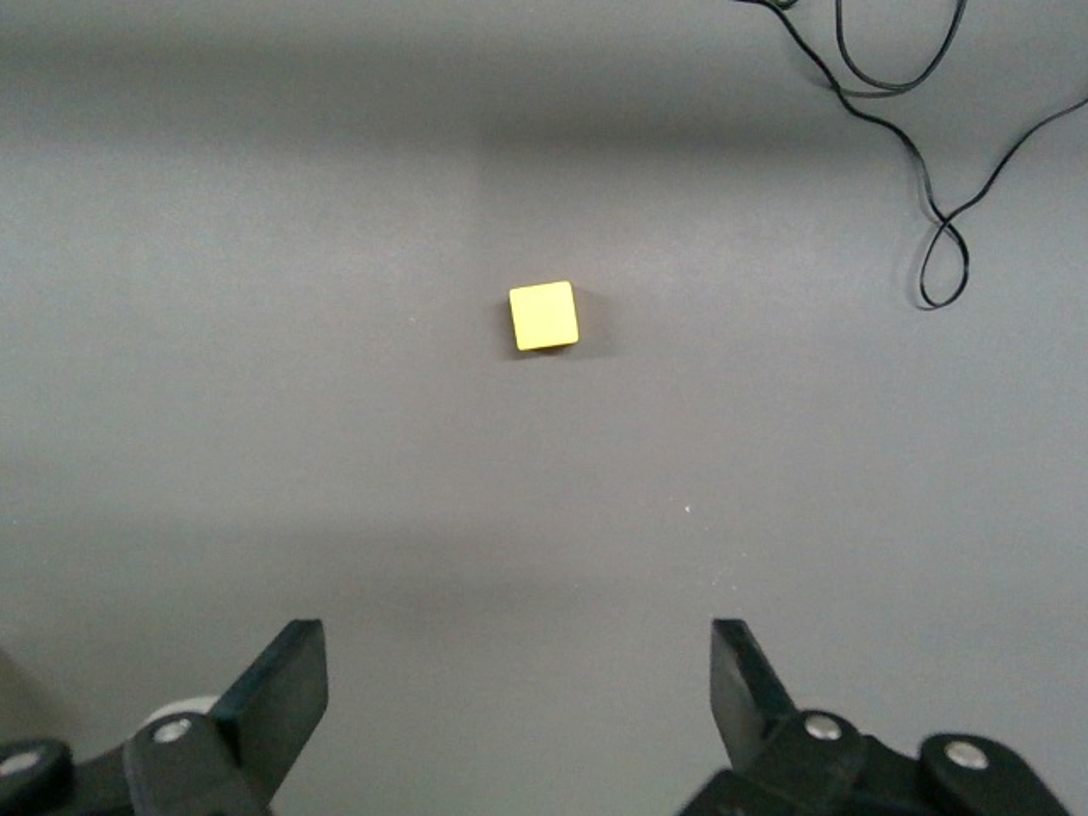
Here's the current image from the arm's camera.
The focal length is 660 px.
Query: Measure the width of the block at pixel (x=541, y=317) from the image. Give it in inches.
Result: 2.1
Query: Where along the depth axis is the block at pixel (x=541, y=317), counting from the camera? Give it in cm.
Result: 54.0
